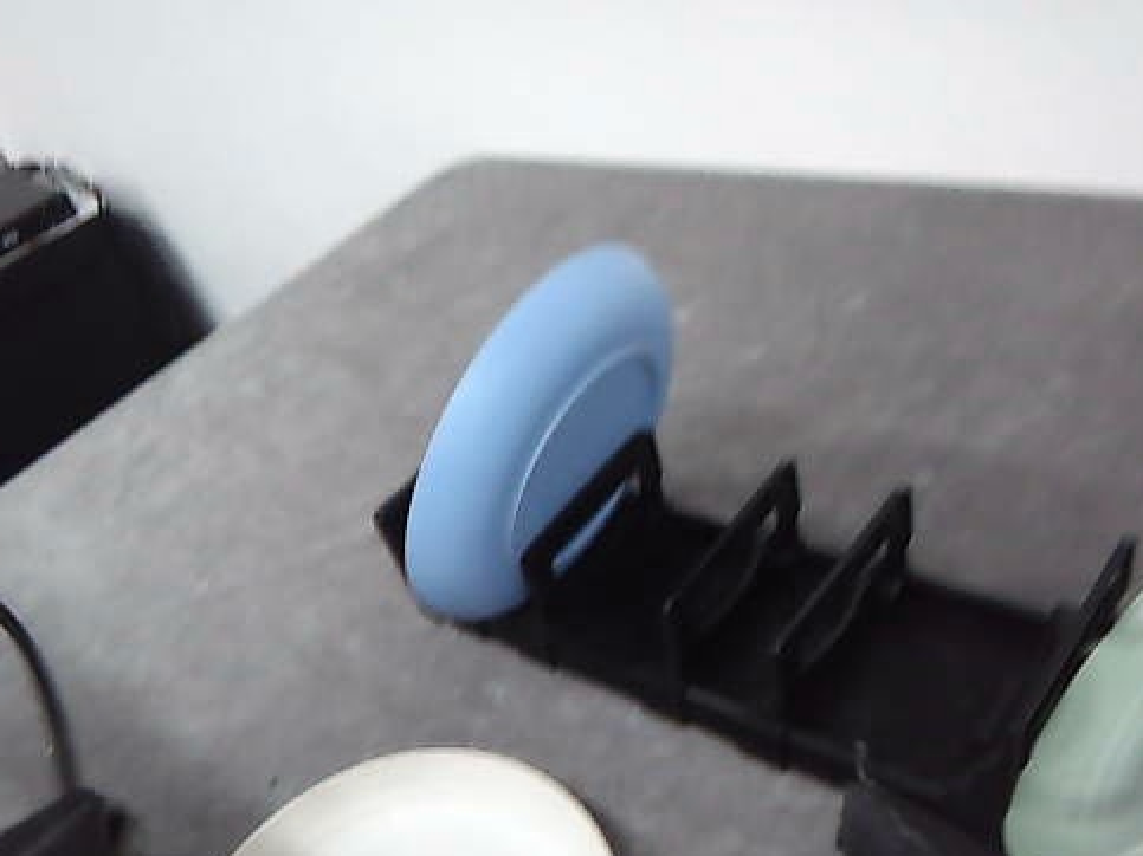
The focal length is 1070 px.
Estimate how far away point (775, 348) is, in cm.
68.6
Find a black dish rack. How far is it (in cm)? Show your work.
Location: (846, 668)
Edges: (566, 508), (1061, 691)
Span in the image = √((1061 - 566)² + (691 - 508)²) = 528 px
Physical span ≈ 22.7 cm
Distance = focal length · physical span / span in the image = 1070 · 22.7 / 528 = 46.0 cm
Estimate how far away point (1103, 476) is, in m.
0.523
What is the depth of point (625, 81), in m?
0.905
